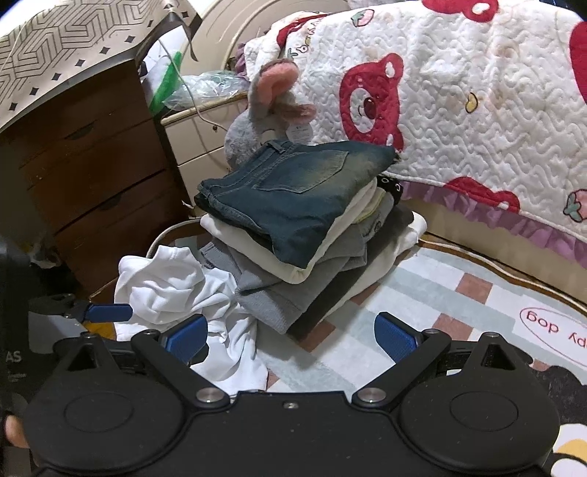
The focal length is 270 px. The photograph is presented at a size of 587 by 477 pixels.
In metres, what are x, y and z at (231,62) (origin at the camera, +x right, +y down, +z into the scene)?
(-0.242, -0.792, 0.923)

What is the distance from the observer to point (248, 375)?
0.39 meters

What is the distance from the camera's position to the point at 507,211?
1.327 feet

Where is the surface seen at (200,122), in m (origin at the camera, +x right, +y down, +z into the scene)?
(-0.287, -0.421, 0.781)

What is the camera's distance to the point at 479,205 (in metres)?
0.44

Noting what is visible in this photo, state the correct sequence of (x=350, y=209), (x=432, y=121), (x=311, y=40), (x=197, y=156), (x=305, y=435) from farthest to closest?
(x=197, y=156), (x=311, y=40), (x=432, y=121), (x=350, y=209), (x=305, y=435)

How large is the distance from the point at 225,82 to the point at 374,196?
0.71 meters

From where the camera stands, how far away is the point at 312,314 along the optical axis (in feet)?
1.38

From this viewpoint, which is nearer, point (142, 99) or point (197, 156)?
point (142, 99)

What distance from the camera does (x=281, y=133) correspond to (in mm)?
591

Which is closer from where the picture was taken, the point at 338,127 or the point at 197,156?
the point at 338,127

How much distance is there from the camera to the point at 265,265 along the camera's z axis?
15.97 inches

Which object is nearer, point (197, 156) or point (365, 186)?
point (365, 186)

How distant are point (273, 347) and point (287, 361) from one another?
0.132 ft

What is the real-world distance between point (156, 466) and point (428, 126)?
0.61m

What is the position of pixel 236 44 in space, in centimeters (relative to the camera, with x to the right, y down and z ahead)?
(-23.3, -91.9, 93.2)

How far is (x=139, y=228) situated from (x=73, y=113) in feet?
1.08

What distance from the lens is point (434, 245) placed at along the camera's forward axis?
0.57 m

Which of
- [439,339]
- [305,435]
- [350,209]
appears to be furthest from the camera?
[350,209]

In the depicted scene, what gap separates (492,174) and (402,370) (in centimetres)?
51.3

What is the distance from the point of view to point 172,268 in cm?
36.4

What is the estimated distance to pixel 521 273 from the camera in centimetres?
43.1

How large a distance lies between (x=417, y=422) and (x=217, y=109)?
94.4 centimetres
